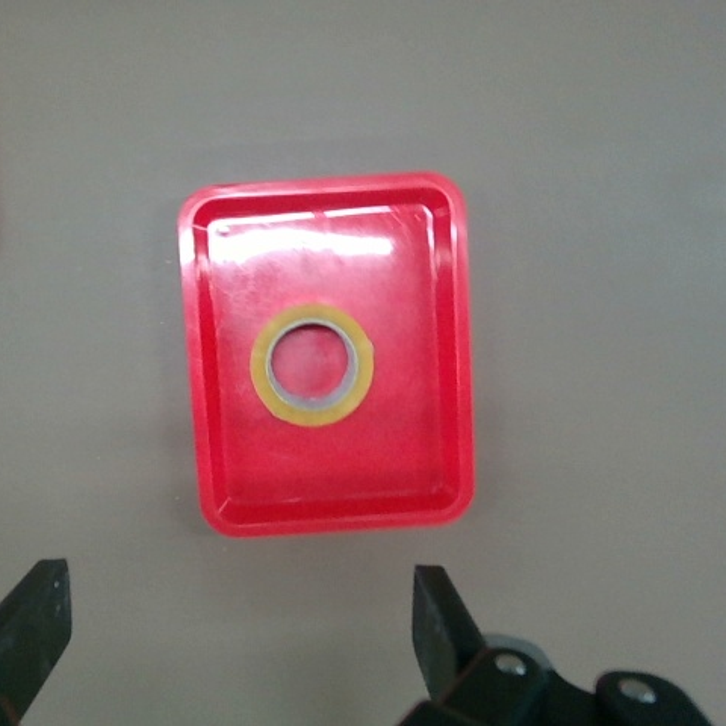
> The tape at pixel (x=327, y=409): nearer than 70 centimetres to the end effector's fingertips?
yes
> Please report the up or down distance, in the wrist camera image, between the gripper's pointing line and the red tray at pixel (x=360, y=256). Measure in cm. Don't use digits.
up: twelve centimetres
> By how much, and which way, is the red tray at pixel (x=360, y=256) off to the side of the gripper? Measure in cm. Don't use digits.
right: nine centimetres
